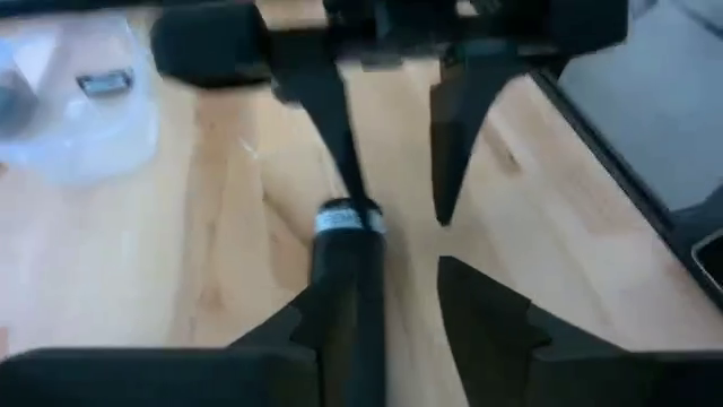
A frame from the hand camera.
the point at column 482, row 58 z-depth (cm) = 15.1
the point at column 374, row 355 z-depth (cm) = 17.7
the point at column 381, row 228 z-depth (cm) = 22.1
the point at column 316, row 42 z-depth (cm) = 14.5
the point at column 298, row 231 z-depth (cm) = 23.6
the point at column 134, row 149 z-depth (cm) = 27.1
